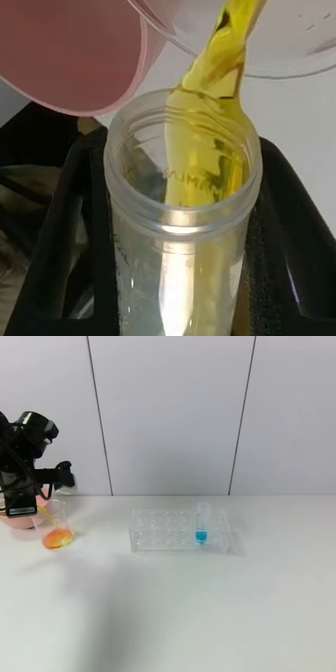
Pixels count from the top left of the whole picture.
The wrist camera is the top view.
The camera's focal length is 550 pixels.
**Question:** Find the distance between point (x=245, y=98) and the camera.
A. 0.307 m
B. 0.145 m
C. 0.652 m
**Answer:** A

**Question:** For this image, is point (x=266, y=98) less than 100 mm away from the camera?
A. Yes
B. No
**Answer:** B

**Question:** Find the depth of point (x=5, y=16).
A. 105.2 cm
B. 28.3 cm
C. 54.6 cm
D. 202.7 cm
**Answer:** B

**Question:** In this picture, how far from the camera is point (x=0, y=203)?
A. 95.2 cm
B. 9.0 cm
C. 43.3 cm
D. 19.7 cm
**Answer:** A

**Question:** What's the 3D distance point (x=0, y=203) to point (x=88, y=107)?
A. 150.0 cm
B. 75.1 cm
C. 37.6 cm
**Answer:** B

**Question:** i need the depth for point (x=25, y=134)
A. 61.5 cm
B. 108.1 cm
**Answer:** B

